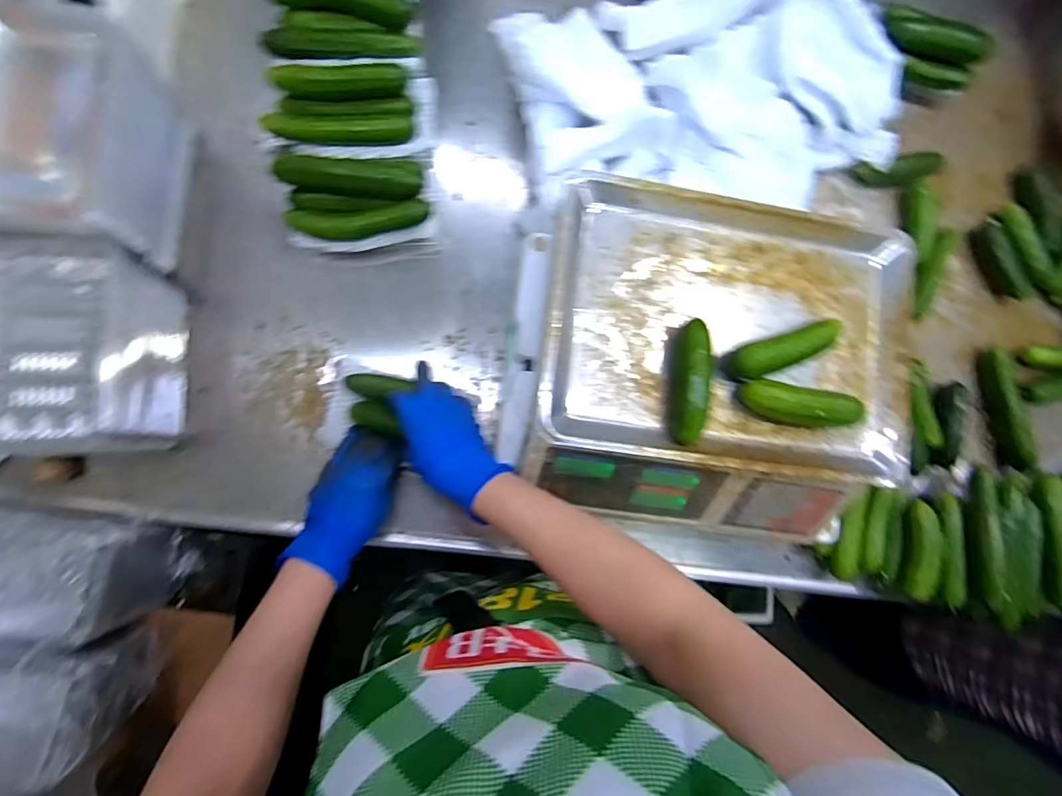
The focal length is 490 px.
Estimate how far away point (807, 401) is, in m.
0.419
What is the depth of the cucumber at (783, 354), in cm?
43.9
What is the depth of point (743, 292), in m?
0.424
